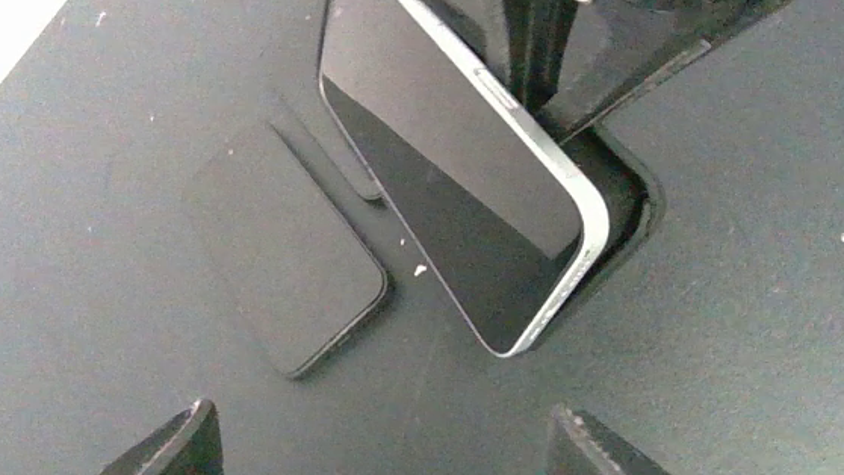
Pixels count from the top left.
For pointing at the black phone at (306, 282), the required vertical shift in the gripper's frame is down.
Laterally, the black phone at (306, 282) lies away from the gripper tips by 39 millimetres to the left.
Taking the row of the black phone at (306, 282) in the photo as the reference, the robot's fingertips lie below it.
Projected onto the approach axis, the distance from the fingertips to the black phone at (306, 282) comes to 180 millimetres.
